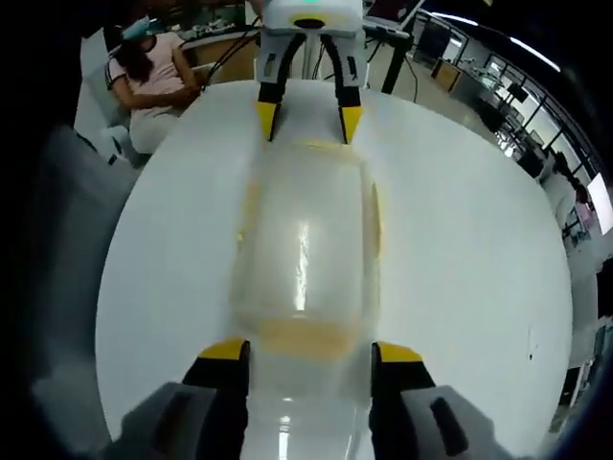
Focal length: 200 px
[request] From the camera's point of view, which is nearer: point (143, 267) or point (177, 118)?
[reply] Point (143, 267)
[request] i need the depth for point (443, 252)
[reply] 173 millimeters
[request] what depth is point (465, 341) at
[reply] 139 millimeters
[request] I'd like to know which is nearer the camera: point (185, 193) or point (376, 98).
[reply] Point (185, 193)
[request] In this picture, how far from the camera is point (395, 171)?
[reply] 207 millimeters
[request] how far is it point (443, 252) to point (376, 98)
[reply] 307 millimeters
